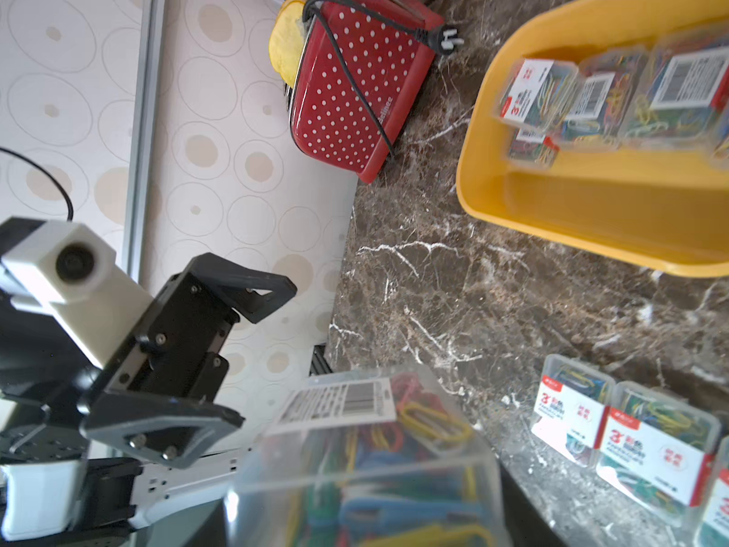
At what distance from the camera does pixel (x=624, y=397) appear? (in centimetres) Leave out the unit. 21.4
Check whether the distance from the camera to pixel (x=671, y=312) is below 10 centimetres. nope
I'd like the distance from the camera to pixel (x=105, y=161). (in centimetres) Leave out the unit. 56.9
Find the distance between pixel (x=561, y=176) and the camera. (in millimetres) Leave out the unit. 285
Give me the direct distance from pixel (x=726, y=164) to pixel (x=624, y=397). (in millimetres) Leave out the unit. 155
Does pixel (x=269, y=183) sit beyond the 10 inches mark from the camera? yep
